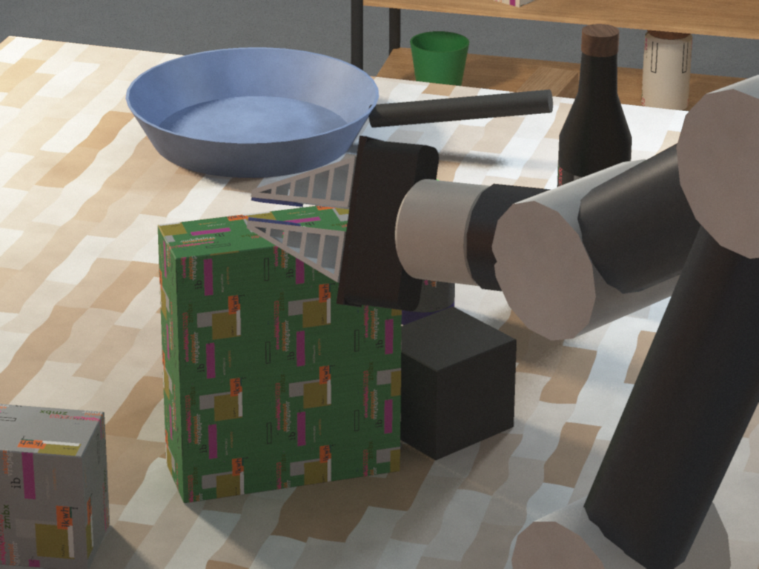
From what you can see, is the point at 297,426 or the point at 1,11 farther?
the point at 1,11

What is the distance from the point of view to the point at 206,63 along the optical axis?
8.183ft

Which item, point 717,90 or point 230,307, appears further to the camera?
point 230,307

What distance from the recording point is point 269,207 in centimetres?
227.7

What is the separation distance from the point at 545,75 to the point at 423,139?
4.210 ft

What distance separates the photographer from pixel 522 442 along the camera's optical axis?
190.3cm

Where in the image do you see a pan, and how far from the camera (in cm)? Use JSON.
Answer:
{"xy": [282, 110], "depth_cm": 247.1}

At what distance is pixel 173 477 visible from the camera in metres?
1.847

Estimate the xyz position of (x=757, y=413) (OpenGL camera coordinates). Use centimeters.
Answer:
(28.9, -9.9, -194.4)

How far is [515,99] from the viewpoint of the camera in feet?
7.657

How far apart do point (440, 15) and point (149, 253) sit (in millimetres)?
2818

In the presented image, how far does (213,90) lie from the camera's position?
249.4 centimetres

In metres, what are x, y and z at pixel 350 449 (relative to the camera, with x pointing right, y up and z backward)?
(-0.021, -0.120, -1.842)

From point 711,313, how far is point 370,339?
567 millimetres

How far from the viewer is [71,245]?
2204 millimetres

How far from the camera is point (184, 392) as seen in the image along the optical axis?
5.845 feet

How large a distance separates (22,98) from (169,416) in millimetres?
753

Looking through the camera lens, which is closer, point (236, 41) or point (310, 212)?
point (310, 212)
